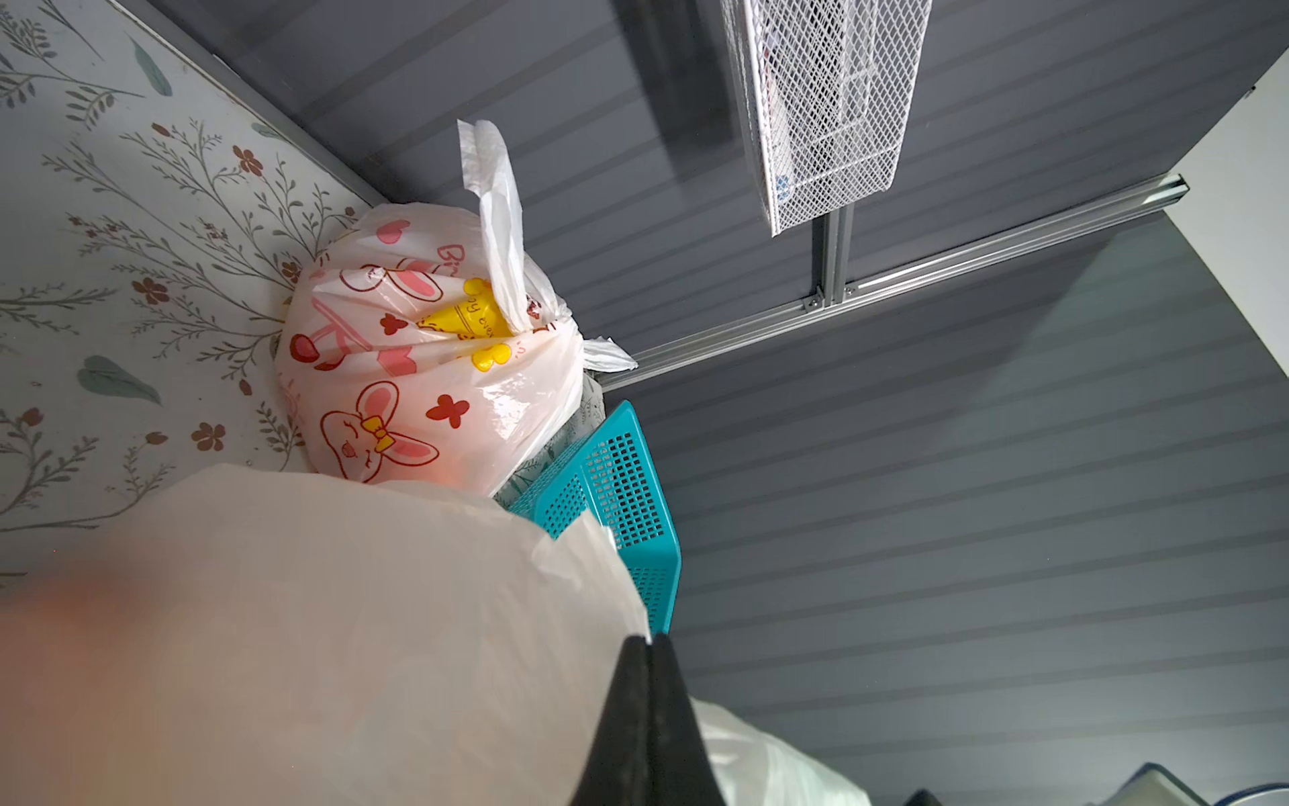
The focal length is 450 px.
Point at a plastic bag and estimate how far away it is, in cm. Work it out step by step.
Position in the image: (436, 356)
Edge pixels: (345, 232), (540, 446)
Apparent size = sqrt((540 - 345)**2 + (446 - 232)**2) = 290 px
True size ~ 20.9 cm
Distance = focal length * true size / apparent size = 450 * 20.9 / 290 = 32.4 cm
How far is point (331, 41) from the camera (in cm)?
34.6
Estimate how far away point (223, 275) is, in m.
0.29
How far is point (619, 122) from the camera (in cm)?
44.5
